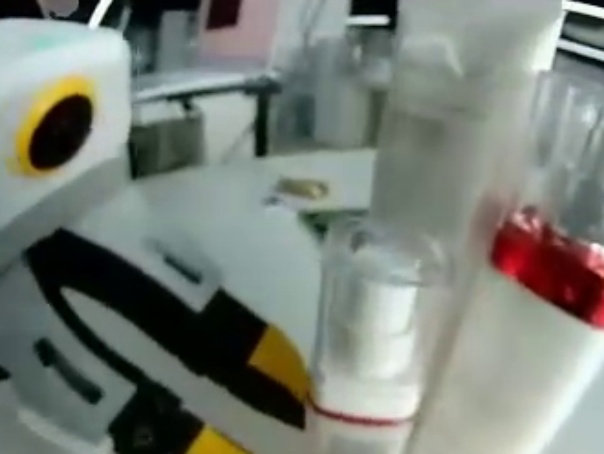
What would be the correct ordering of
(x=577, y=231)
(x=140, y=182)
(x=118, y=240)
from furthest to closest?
(x=140, y=182)
(x=118, y=240)
(x=577, y=231)

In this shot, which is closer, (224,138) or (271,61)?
(271,61)

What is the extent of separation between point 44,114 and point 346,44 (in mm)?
4123

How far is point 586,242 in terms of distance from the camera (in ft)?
0.225

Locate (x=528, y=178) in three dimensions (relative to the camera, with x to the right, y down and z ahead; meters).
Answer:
(0.054, -0.015, 0.083)

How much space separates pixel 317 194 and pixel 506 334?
39.3 centimetres

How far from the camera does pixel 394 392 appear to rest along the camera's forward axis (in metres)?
0.079

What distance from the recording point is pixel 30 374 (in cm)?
8.7

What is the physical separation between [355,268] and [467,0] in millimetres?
85

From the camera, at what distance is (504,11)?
8.2 cm

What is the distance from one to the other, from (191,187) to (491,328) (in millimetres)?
454

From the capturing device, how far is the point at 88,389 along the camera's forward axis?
93 mm

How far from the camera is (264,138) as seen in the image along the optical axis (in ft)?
2.858

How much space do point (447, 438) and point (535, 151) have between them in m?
0.087

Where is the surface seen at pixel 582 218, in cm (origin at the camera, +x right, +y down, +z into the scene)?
(6.0, -0.5, 7.0)

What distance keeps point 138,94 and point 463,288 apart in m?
0.569

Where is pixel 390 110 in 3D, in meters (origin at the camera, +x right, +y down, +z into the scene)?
(0.028, -0.039, 0.122)

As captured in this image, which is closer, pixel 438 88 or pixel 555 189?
pixel 555 189

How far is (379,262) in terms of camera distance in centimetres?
7.3

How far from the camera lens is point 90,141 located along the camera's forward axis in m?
0.102

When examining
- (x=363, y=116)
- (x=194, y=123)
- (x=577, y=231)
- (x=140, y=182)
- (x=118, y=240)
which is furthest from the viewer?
(x=363, y=116)

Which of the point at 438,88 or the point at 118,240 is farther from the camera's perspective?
the point at 118,240

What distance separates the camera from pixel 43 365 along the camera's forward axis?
3.57 inches
